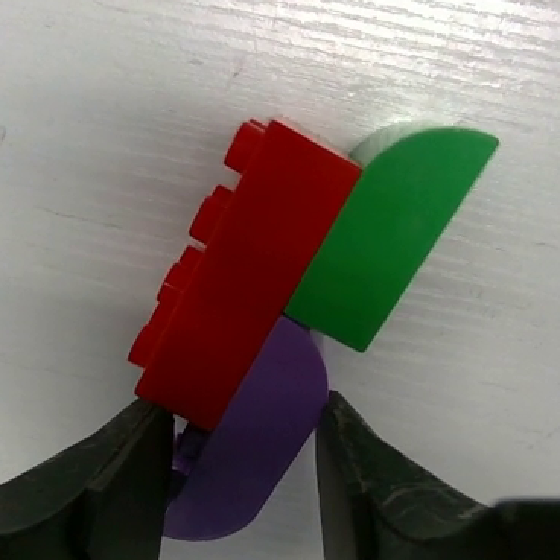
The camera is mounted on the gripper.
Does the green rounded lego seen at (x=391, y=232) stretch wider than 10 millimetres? yes
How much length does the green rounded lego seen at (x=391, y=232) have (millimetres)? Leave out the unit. 47
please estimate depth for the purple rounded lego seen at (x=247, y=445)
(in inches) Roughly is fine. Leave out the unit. 5
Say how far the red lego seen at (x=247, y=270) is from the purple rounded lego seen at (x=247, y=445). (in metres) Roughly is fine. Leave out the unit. 0.04
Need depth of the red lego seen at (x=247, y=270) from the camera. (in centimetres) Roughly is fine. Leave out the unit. 12
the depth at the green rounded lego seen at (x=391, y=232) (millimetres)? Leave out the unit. 121
